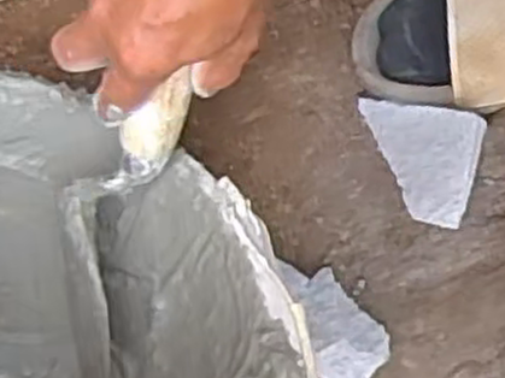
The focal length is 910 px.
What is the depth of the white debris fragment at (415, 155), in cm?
60.1
